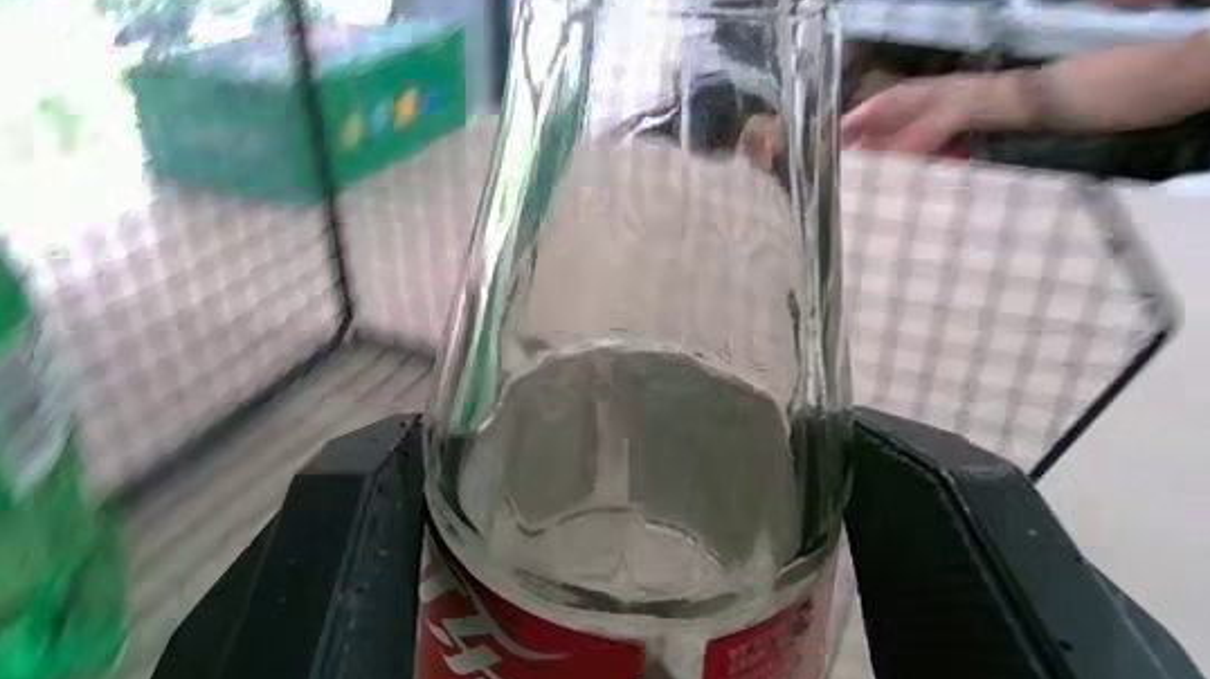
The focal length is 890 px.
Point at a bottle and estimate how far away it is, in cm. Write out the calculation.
Position in the image: (664, 653)
Endpoints: (443, 357), (847, 376)
Apparent size = √((847 - 443)² + (376 - 357)²) = 404 px
True size ≈ 4.0 cm
Distance = focal length × true size / apparent size = 890 × 4.0 / 404 = 8.8 cm
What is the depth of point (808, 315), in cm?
8.3
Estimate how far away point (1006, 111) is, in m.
0.82
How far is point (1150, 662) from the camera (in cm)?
6.1
